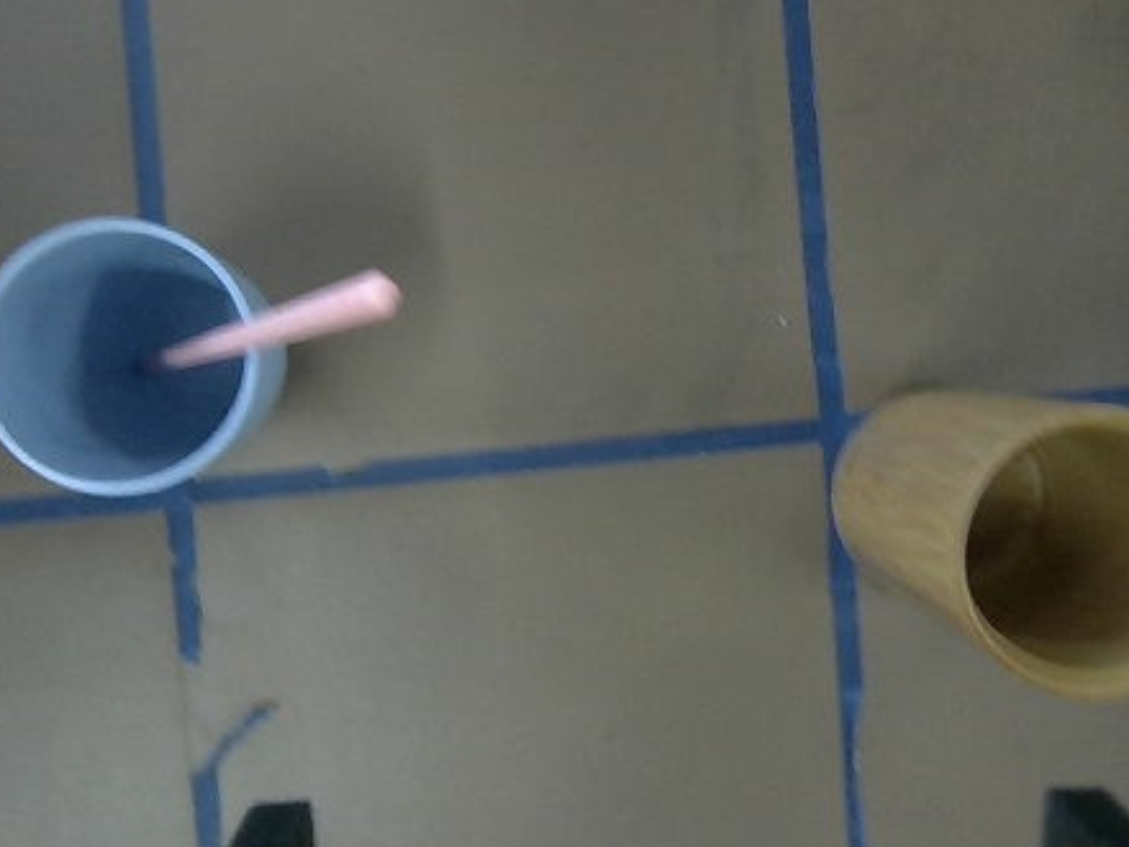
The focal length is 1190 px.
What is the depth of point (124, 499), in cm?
44.2
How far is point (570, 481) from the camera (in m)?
0.45
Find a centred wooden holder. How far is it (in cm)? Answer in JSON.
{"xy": [1071, 530], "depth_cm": 41.2}
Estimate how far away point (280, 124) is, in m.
0.44
